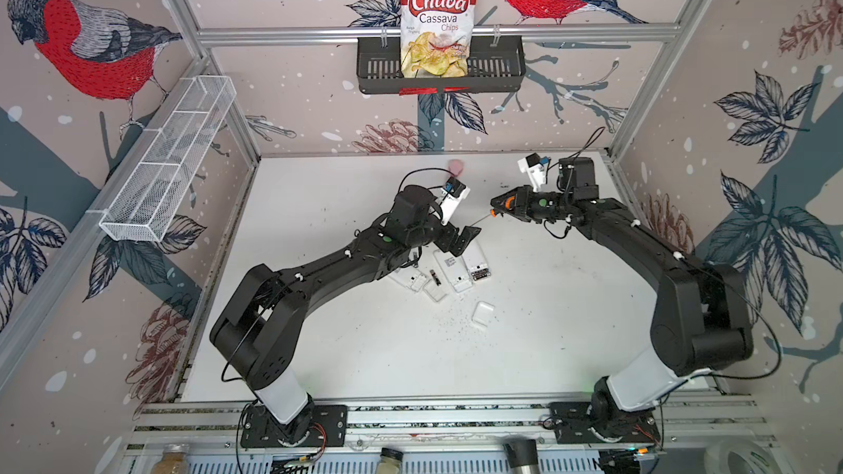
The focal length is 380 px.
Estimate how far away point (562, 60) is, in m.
1.035
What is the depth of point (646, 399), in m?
0.592
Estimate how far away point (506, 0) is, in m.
0.923
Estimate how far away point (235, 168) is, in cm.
119.3
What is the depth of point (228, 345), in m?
0.466
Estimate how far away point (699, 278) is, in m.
0.494
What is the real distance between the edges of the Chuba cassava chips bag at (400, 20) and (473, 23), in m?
0.169
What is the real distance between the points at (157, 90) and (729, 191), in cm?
127.3
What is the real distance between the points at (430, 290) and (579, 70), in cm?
73.5
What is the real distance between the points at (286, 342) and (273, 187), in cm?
79.5
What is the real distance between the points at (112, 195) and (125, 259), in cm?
15.4
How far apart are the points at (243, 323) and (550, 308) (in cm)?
69.7
